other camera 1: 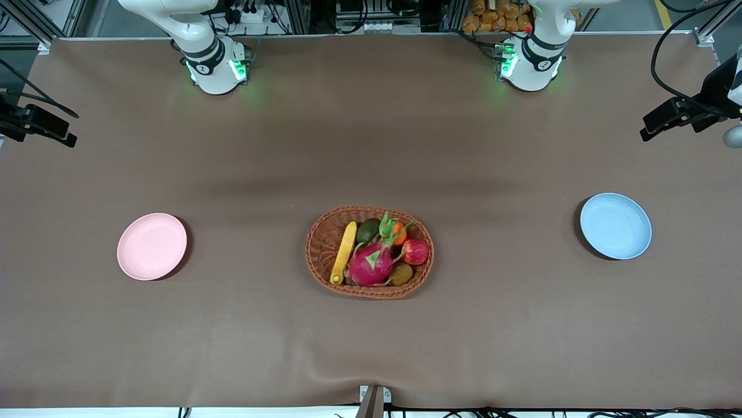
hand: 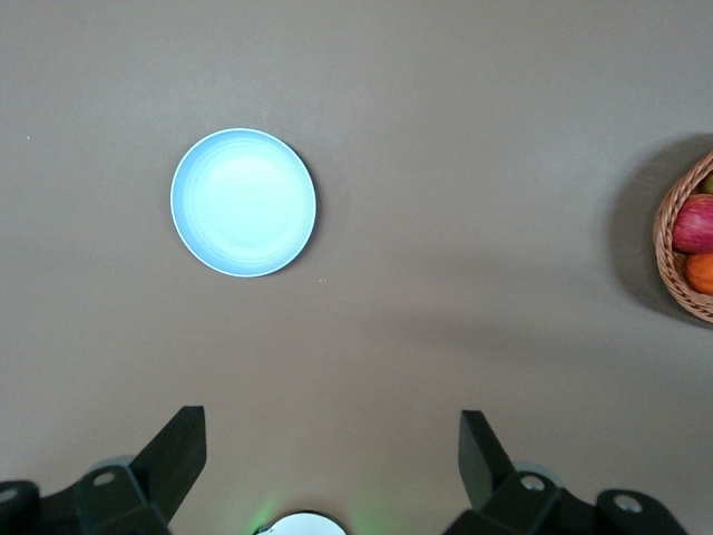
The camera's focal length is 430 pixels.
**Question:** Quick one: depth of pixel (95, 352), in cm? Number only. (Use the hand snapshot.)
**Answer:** 66.0

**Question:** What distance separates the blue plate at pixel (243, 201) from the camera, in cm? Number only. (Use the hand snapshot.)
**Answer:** 59.9

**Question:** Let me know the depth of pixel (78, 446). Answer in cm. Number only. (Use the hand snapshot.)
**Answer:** 69.3

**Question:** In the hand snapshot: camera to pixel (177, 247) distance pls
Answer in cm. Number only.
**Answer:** 62.3

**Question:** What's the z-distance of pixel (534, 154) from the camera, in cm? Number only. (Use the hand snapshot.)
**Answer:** 58.2

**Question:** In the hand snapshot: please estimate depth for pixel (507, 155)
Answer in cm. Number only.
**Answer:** 58.3

